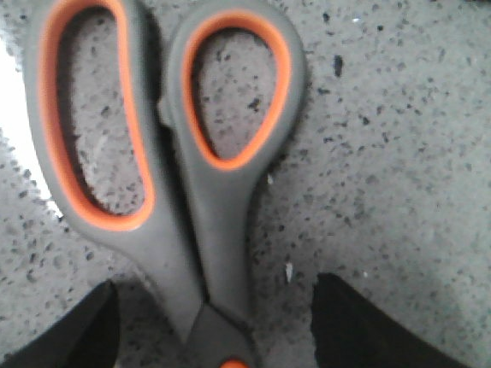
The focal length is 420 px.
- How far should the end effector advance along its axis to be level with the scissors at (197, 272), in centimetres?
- 0.9 centimetres.
